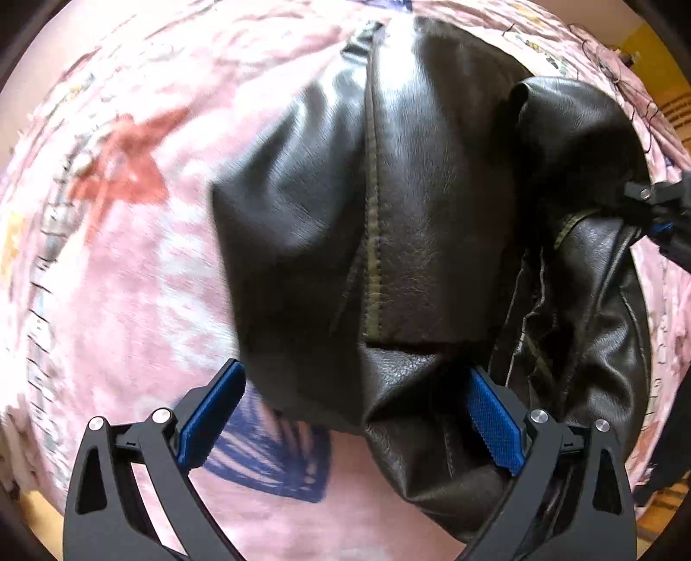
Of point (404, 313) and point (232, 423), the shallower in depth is point (404, 313).
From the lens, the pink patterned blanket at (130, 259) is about sixteen centimetres away.
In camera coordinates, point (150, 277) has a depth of sixteen centimetres.
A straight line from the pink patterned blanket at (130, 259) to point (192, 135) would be twelve centimetres long.
